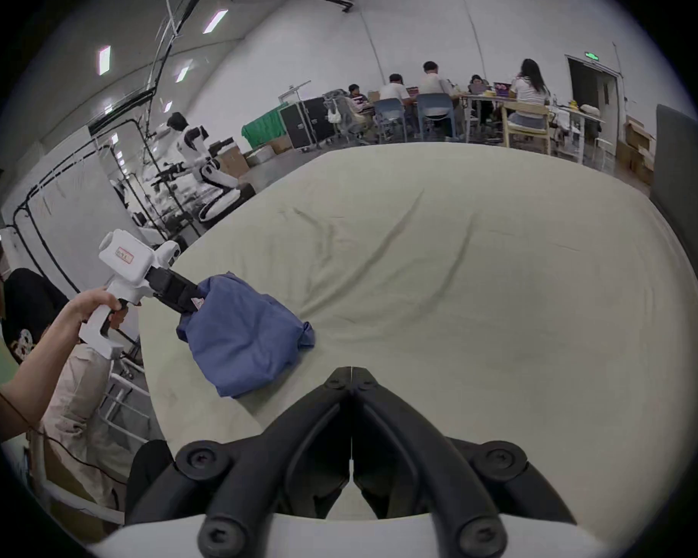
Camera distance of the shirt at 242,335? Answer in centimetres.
26.5 centimetres
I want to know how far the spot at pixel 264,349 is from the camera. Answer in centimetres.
26.0 centimetres
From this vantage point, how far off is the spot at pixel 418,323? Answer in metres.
0.275 metres
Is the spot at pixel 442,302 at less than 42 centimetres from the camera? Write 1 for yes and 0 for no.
1
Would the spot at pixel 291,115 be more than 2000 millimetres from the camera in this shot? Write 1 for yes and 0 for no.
1
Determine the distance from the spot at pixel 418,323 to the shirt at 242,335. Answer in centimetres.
23.8 centimetres
